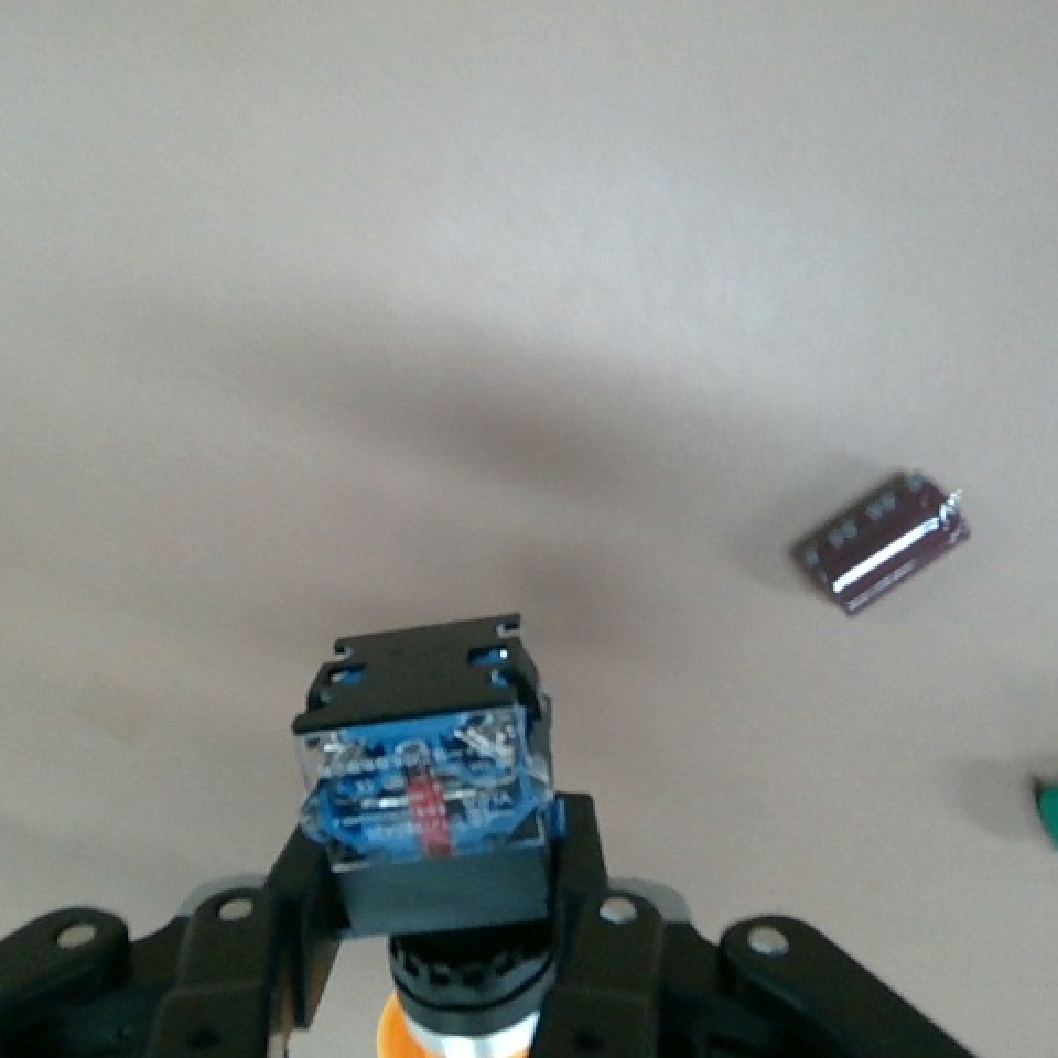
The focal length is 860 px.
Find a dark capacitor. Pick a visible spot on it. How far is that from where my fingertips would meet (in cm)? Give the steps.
Where the fingertips would meet: pixel (456, 843), depth ≈ 16.4 cm
Dark capacitor: pixel (878, 543), depth ≈ 29.8 cm
Forward = object depth - fingertip depth = 29.8 - 16.4 = 13.4 cm
Right of the fingertips ≈ 13.9 cm
Down from the fingertips ≈ -5.6 cm
Total distance = √(forward² + right² + down²) = √(13.4² + 13.9² + (-5.6)²) = 20.1 cm
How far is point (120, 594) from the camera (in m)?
0.349
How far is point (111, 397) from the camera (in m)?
0.330
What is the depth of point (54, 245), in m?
0.318
